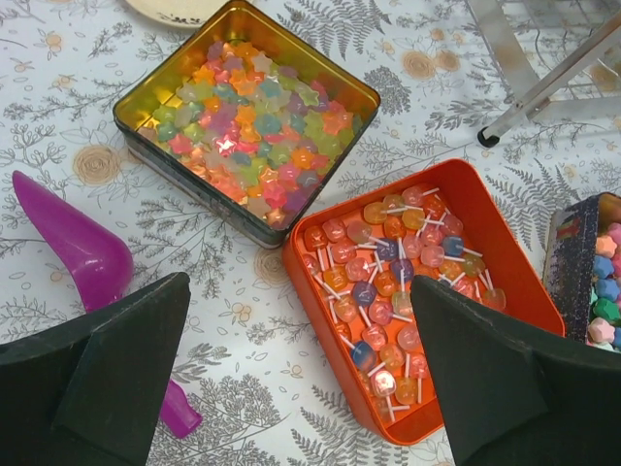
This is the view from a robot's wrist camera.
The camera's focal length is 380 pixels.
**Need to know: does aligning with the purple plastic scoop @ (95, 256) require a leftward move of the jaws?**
yes

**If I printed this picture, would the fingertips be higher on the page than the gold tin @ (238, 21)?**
no

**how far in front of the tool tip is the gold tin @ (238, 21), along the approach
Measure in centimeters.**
31.7 centimeters

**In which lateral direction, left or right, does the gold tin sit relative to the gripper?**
left

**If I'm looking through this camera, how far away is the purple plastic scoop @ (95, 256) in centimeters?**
26.8 centimeters

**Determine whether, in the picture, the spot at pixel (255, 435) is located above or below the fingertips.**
below

